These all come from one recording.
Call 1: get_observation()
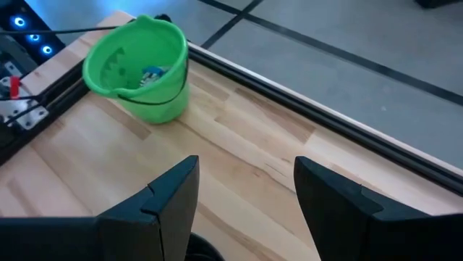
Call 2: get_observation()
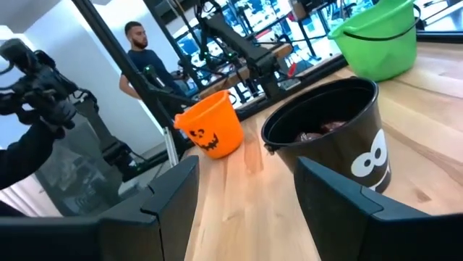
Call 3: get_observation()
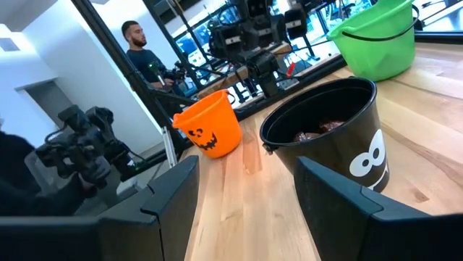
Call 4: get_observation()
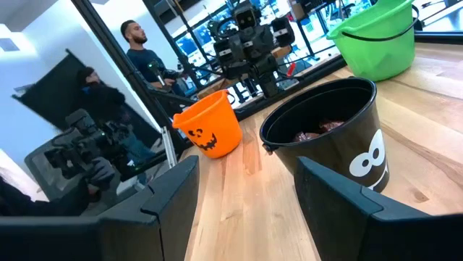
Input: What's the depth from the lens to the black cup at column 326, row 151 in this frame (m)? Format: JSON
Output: {"estimate_m": 0.237}
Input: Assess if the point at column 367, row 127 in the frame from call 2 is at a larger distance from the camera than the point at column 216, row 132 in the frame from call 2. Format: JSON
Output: {"estimate": false}
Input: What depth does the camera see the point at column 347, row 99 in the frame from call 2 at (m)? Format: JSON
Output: {"estimate_m": 0.321}
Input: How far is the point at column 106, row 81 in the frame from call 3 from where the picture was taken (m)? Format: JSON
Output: {"estimate_m": 3.363}
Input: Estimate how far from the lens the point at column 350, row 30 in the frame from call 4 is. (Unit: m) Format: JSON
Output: {"estimate_m": 0.454}
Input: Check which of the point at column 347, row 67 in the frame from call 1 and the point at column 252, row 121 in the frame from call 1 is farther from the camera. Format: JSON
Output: {"estimate": "point at column 347, row 67 in the frame from call 1"}
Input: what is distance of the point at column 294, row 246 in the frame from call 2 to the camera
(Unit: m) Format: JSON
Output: {"estimate_m": 0.267}
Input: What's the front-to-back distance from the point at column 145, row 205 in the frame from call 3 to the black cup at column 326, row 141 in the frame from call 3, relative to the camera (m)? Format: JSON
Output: {"estimate_m": 0.169}
